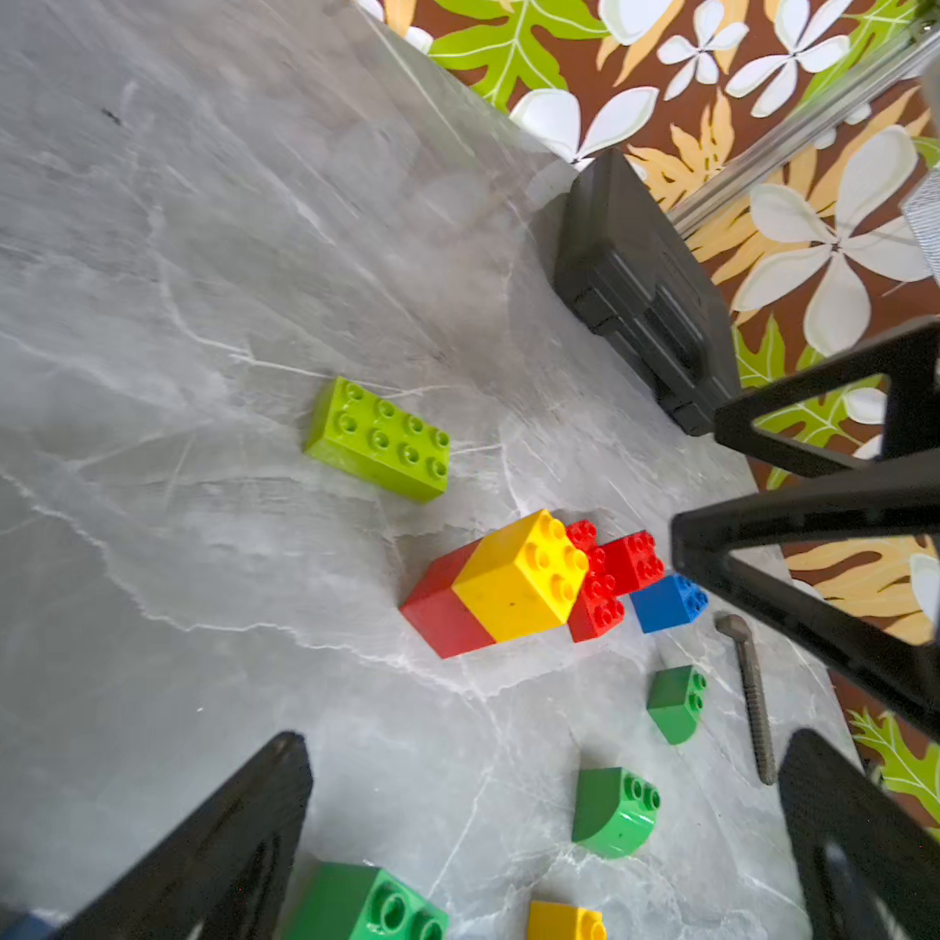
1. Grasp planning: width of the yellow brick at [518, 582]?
Somewhere near 4.8cm.
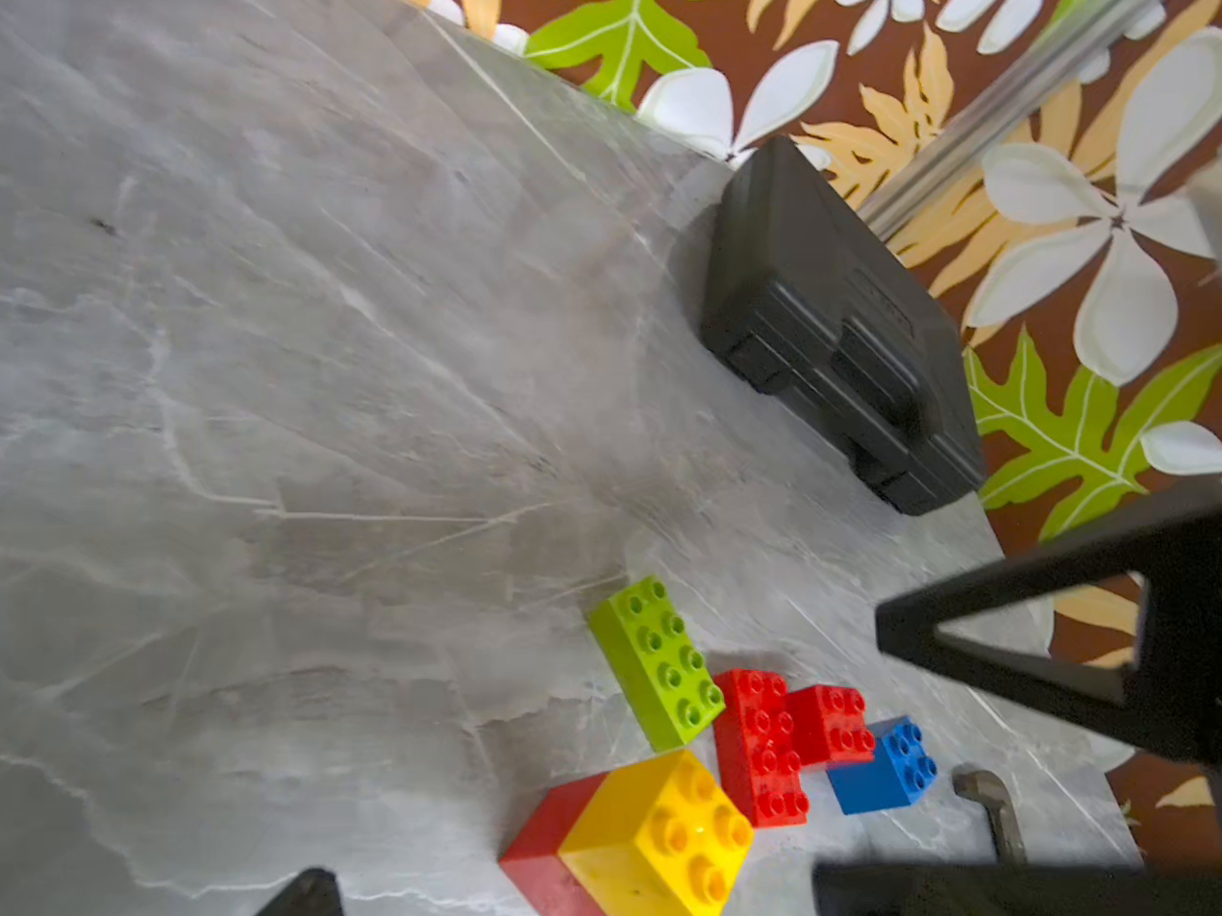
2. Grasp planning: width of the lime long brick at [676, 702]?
Somewhere near 3.5cm.
